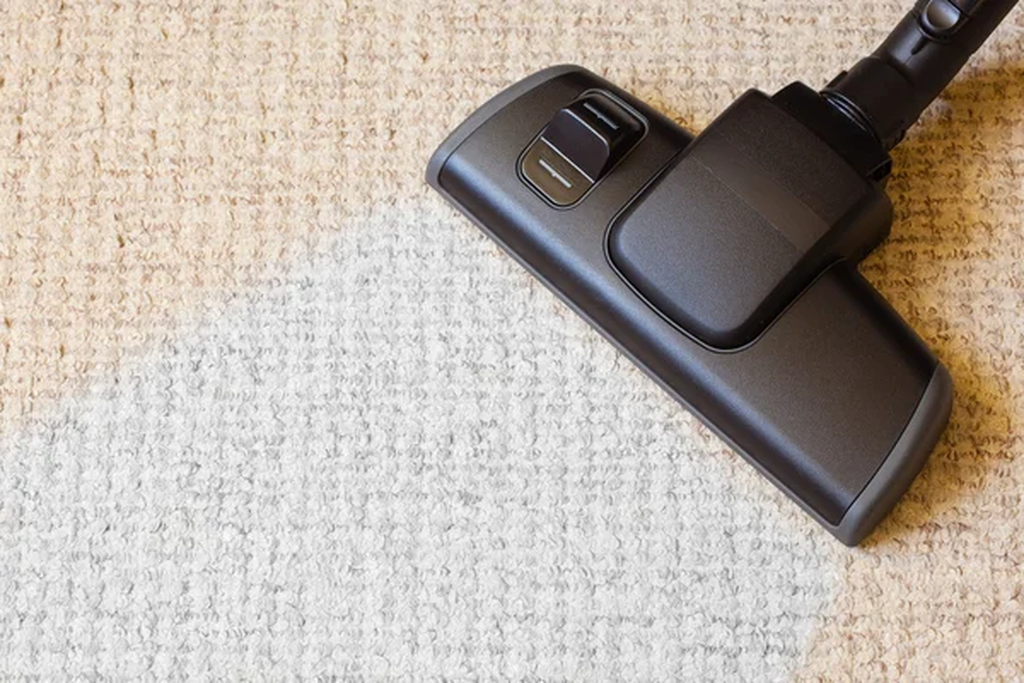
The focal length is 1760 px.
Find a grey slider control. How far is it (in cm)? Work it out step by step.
Pixel: (579, 147)
Edge pixels: (535, 188), (625, 110)
Size in pixels = sqrt((625 - 535)^2 + (188 - 110)^2) = 119 px
Physical size ≈ 5.7 cm
Depth = focal length * physical size / size in pixels = 1760 * 5.7 / 119 = 84.3 cm
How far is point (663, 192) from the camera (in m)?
0.820
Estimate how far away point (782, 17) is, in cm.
92.0
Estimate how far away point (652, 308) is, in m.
0.823
